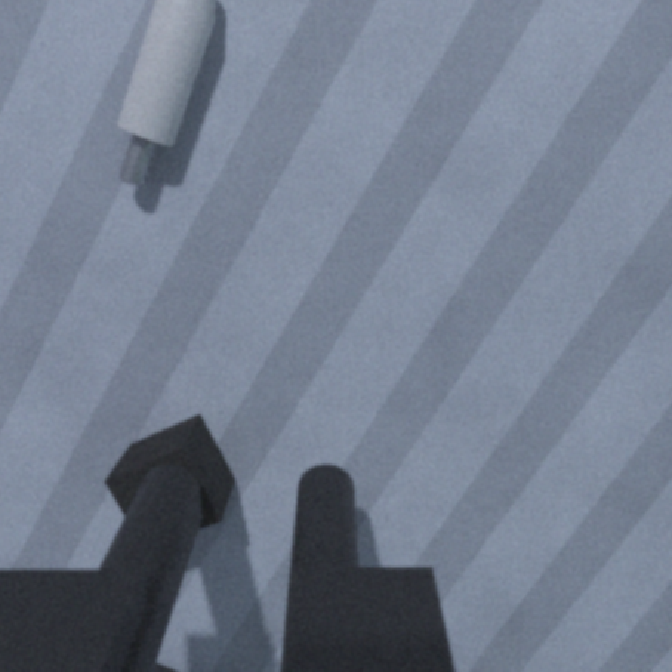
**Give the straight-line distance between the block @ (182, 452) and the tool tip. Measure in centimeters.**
1.8 centimeters

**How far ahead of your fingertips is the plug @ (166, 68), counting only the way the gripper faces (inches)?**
0.6 inches

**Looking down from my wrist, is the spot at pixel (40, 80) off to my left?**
yes

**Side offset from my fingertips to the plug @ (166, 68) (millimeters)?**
left by 15 millimeters

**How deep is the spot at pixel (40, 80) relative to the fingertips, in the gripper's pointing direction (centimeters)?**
2.9 centimeters

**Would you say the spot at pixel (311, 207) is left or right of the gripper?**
right

